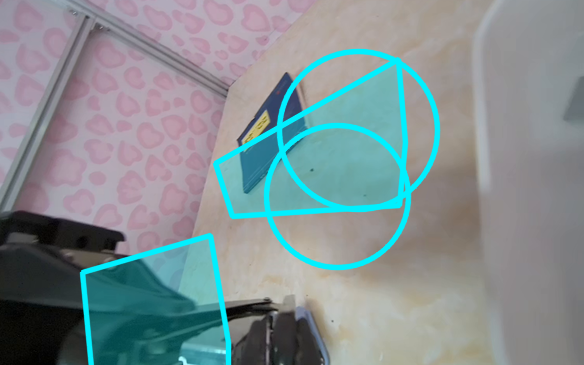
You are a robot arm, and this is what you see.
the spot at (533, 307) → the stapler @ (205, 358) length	16.1 cm.
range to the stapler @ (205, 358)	8.7 cm.
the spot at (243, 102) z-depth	67.9 cm.
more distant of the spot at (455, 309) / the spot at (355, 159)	The spot at (355, 159).
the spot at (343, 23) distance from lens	42.0 cm.
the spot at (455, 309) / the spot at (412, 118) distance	16.5 cm.
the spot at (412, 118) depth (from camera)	27.2 cm.
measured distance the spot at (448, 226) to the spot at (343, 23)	33.9 cm.
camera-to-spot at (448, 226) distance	21.7 cm.
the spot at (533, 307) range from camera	14.0 cm.
